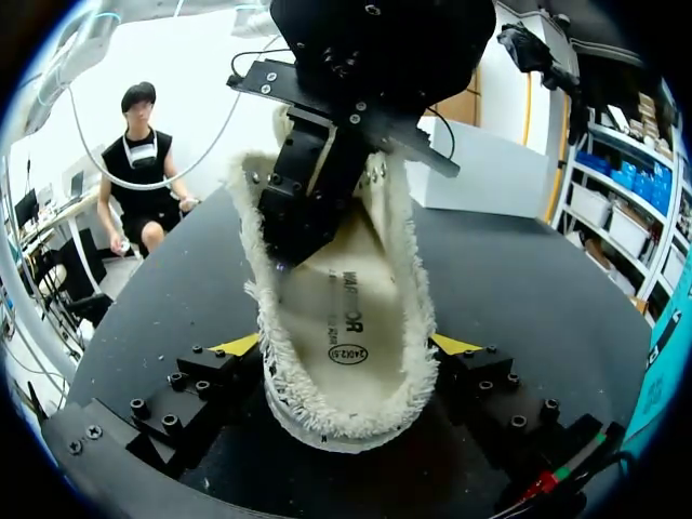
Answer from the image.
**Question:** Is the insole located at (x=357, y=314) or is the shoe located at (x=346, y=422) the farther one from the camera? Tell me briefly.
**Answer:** The insole is more distant.

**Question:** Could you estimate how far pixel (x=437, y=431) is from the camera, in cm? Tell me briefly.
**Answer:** 8.0cm.

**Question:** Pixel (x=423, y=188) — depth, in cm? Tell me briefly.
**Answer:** That's 33.2cm.

